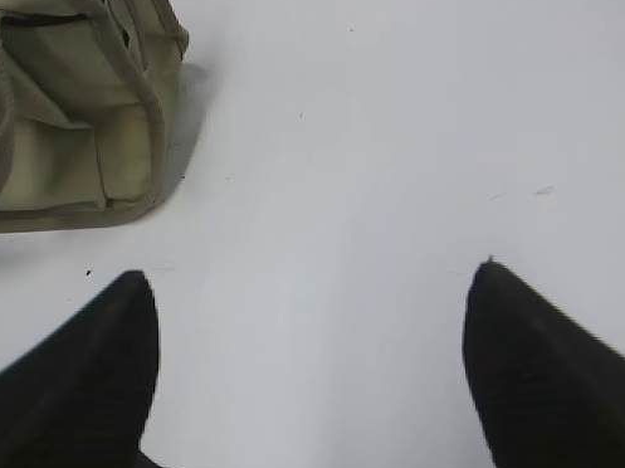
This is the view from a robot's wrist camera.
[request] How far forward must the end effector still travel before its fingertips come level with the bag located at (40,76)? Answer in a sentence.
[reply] The bag is 0.213 m ahead.
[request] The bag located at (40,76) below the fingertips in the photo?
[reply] No.
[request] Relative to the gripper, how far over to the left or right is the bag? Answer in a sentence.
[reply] My estimate is 0.133 m to the left.
